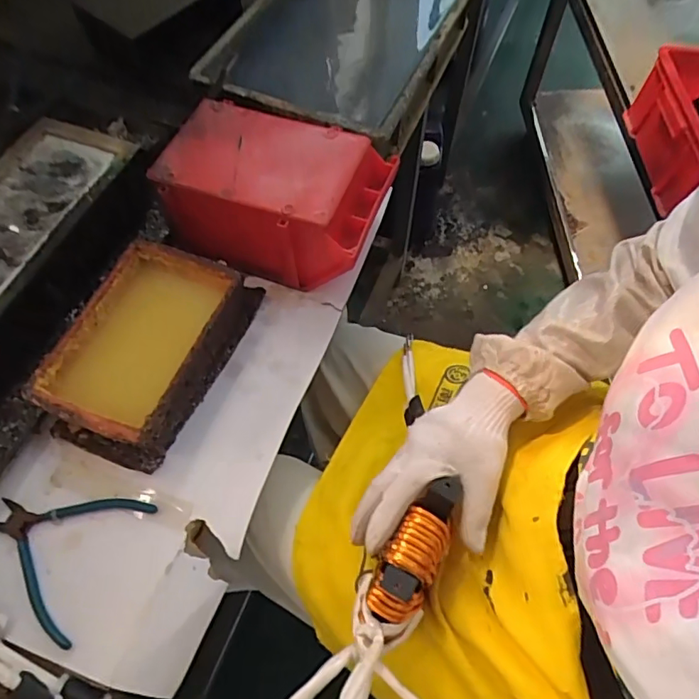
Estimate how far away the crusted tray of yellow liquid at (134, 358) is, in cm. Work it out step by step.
Edges: (199, 257), (76, 446)
Real size ≈ 23.3 cm
Apparent size = √((199 - 76)² + (446 - 257)²) = 225 px
Focal length ≈ 520 px
Depth = focal length × real size / apparent size = 520 × 23.3 / 225 = 53.8 cm
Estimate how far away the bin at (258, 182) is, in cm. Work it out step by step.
Edges: (160, 153), (369, 228)
Real size ≈ 24.9 cm
Apparent size = √((369 - 160)² + (228 - 153)²) = 222 px
Depth = focal length × real size / apparent size = 520 × 24.9 / 222 = 58.3 cm
